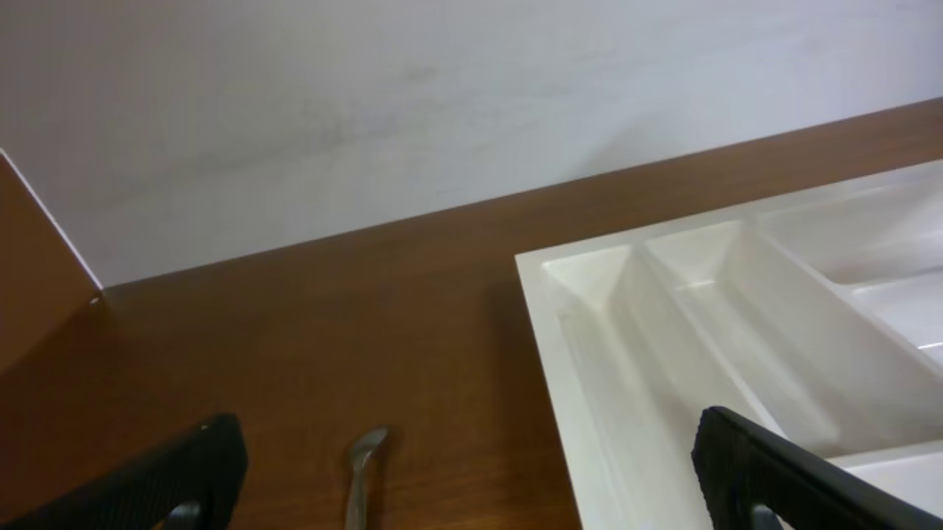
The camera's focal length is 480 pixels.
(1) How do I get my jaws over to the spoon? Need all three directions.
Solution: left 0.071 m, down 0.173 m, forward 0.159 m
